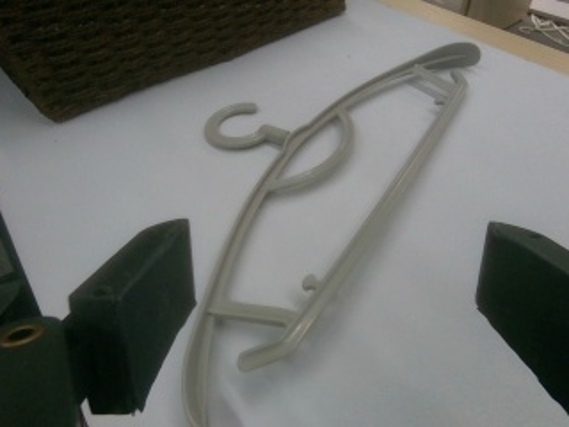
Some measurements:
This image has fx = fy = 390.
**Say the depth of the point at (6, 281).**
36.0 cm, roughly.

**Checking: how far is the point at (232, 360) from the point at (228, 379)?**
About 1.1 cm apart.

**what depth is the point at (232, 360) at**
21.5 cm or so.

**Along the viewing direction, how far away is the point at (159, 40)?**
The depth is 37.4 cm.

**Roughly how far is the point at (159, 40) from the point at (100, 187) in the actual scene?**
I get 16.2 cm.

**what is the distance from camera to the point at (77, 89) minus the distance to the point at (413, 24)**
Looks like -12.1 cm.

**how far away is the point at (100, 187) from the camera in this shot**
Close to 30.9 cm.

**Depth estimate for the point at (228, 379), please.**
The camera is 20.8 cm from the point at (228, 379).

